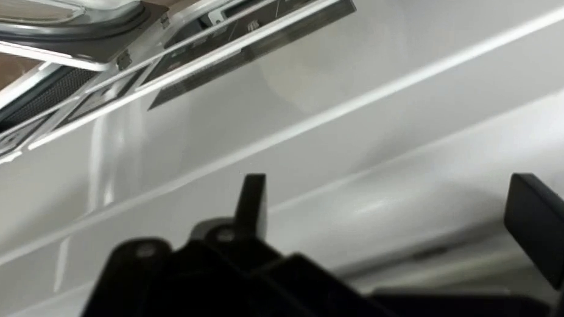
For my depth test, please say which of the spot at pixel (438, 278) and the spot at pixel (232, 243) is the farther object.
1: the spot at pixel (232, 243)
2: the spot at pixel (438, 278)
2
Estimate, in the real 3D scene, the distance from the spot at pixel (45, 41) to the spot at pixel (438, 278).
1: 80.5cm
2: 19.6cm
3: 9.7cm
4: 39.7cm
1
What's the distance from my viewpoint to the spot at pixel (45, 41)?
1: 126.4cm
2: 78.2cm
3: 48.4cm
2
